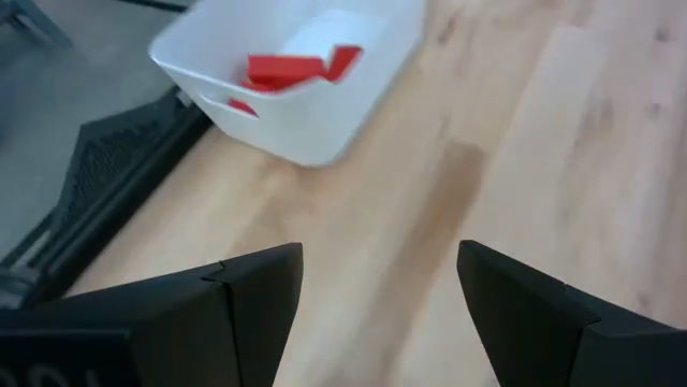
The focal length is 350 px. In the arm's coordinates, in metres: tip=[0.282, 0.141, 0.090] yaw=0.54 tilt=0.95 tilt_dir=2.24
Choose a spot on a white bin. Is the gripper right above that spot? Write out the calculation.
White bin: pixel (321, 118)
Going straight down, the gripper lands at: (399, 332)
Gap right in the picture ~ -0.035 m
Gap up in the picture ~ 0.119 m
Picture right, in the arm's axes = (cos(yaw), sin(yaw)) = (cos(0.54), sin(0.54)) = (0.858, 0.514)
Picture up, in the arm's axes = (-sin(yaw), cos(yaw)) = (-0.514, 0.858)
Move = gap right * picture right + gap up * picture up = -0.035 * (0.858, 0.514) + 0.119 * (-0.514, 0.858) = (-0.091, 0.084) m
Goal = tip + move = (0.282, 0.141) + (-0.091, 0.084) = (0.191, 0.225) m
Length of the move = sqrt((-0.091)**2 + 0.084**2) = 0.124 m
Lined up (within 0.02 m)? 0.124 >= 0.02, so no
